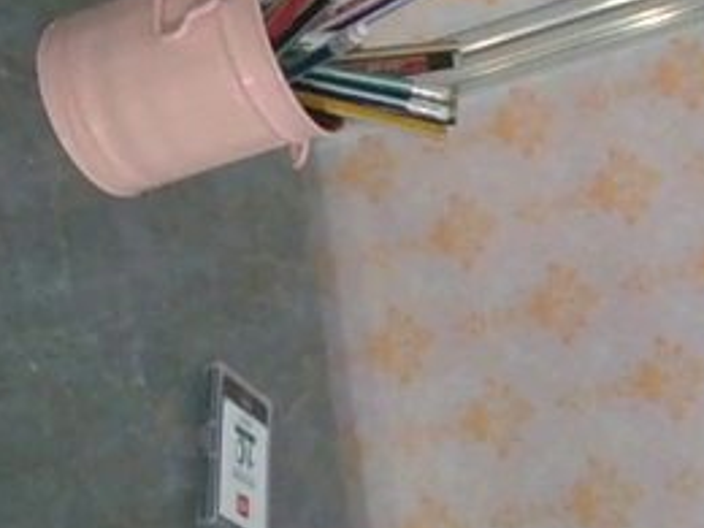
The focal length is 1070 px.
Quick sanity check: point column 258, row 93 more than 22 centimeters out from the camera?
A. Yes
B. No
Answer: A.
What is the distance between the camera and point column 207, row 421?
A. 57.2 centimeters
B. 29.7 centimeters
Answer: A.
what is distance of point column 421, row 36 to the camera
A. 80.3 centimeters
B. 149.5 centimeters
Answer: A.
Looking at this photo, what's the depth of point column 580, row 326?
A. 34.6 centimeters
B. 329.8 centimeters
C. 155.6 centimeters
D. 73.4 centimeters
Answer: D.
